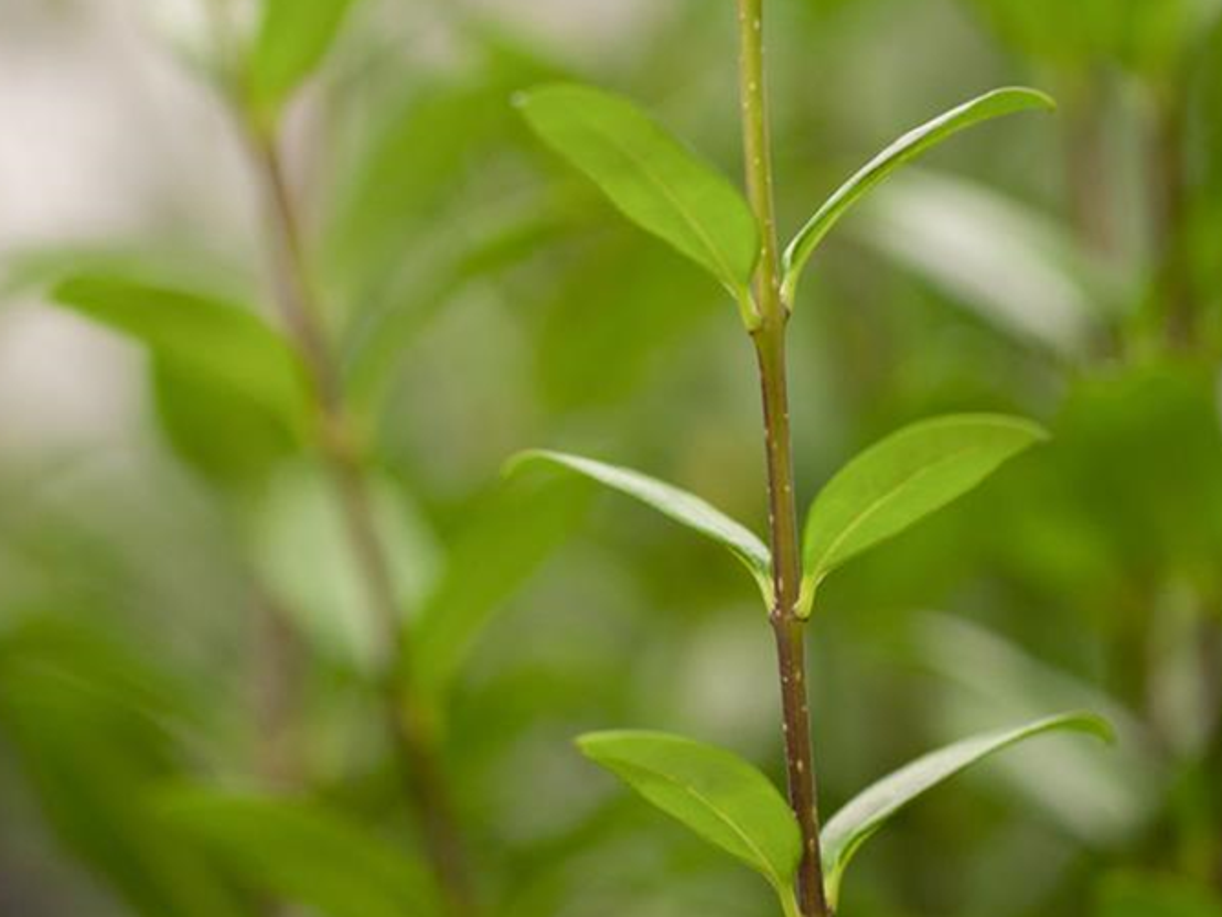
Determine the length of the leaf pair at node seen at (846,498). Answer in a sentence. The overall length of the leaf pair at node seen at (846,498) works out to 3.1 inches.
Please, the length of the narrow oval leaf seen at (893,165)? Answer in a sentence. Taking its longest dimension, the narrow oval leaf seen at (893,165) measures about 1.6 inches.
